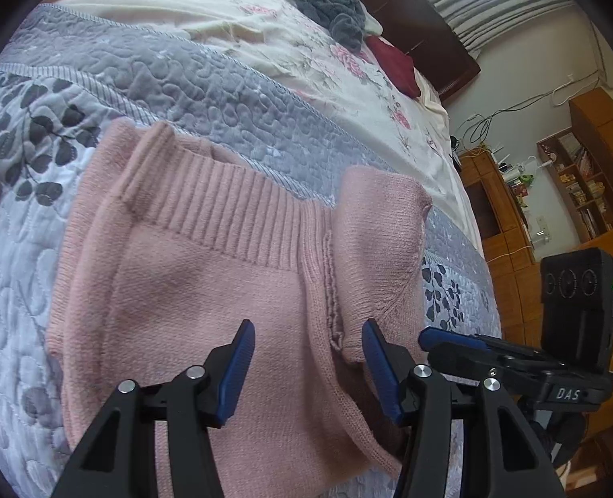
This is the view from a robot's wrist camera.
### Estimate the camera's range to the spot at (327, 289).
It's 17.1 centimeters away.

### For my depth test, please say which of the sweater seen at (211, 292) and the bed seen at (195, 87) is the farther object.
The bed is deeper.

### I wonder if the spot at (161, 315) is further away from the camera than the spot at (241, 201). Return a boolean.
False

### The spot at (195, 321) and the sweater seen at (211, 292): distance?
Best guess: 2.2 centimeters.

